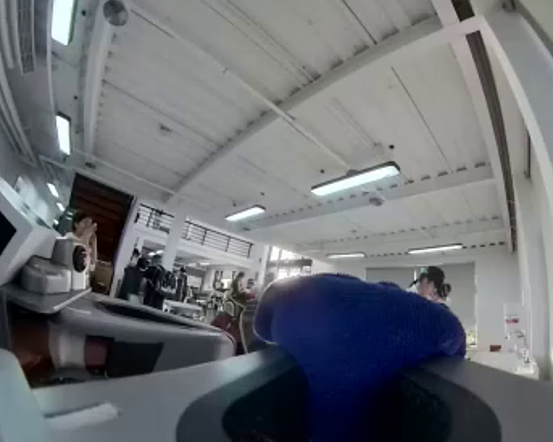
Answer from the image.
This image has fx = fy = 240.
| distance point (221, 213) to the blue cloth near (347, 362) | 5.20 metres. |
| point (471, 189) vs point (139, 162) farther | Point (139, 162). |
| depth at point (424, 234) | 4.16 metres. |
